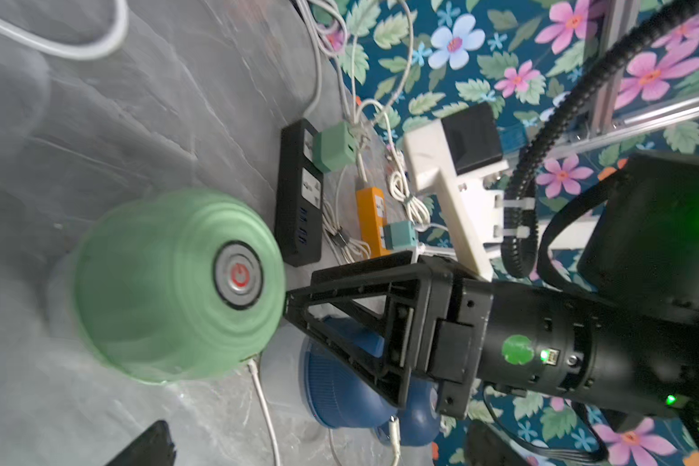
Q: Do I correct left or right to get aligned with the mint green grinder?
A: Left
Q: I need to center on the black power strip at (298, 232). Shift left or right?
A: Left
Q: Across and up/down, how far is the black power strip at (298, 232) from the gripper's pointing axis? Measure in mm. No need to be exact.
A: Left by 27 mm and down by 26 mm
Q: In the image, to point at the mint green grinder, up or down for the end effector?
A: Up
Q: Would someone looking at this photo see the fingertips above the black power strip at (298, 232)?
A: No
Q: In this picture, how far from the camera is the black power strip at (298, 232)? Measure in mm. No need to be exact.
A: 312 mm
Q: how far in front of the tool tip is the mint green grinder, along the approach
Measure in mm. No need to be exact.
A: 42 mm
